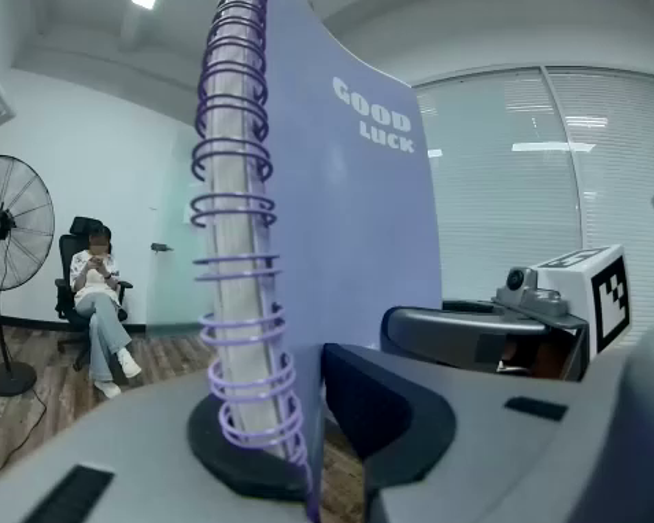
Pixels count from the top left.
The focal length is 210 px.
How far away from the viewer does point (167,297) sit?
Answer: about 1.82 m
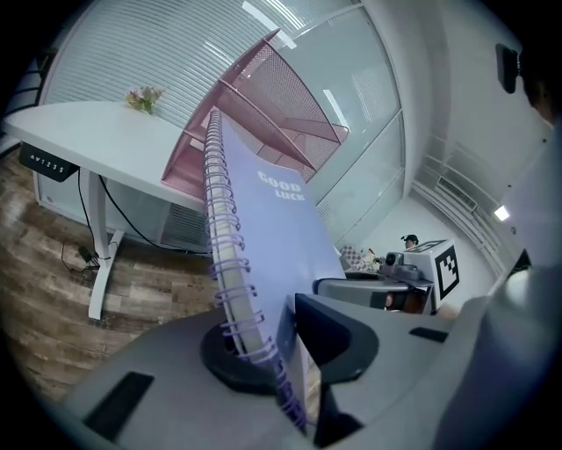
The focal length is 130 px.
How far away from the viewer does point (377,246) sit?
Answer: about 2.39 m
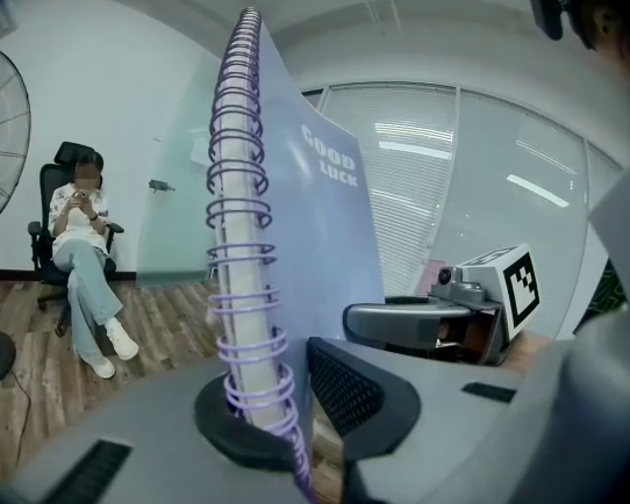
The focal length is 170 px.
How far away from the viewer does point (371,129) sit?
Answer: about 1.08 m
